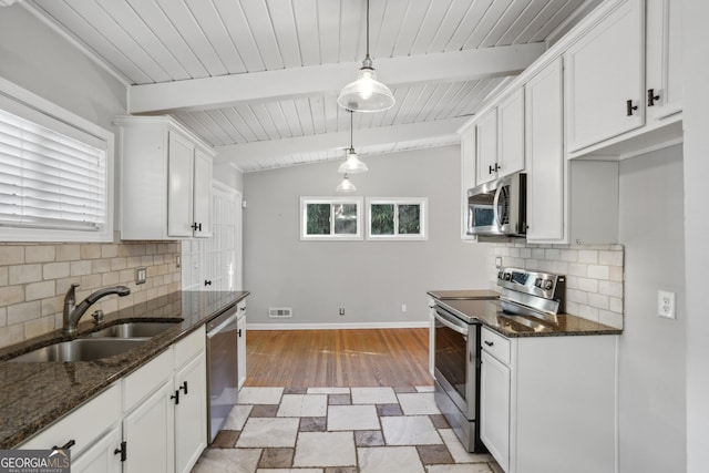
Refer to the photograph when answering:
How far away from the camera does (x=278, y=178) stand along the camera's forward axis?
18.4 ft

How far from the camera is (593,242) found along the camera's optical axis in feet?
6.48

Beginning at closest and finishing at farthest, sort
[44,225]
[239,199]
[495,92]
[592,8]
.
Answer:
[44,225] < [592,8] < [495,92] < [239,199]

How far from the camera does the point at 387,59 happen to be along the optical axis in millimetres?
2641

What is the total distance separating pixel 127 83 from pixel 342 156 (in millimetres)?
3328

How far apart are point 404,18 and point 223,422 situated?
3.05 m

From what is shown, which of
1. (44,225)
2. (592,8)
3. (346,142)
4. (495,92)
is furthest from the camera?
(346,142)

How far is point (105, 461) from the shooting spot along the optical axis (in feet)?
4.19

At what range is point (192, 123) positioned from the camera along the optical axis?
3.35 metres

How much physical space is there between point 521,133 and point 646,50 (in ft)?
2.96

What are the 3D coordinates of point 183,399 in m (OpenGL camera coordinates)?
(-0.93, -0.89, -1.94)

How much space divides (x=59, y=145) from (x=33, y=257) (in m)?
0.61

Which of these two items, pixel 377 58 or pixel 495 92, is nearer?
pixel 377 58

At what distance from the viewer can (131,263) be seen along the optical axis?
2.60 meters

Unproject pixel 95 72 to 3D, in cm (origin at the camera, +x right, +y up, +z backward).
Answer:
(-161, 102, -223)

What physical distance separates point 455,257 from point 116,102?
4.82m

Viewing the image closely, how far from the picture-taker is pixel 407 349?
457 centimetres

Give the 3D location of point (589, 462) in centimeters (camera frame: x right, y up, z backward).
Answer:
(129, -124, -196)

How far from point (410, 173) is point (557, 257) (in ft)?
11.5

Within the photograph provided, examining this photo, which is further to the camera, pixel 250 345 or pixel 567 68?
pixel 250 345

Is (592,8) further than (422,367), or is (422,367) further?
(422,367)

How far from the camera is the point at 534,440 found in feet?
6.34

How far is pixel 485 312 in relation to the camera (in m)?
2.45
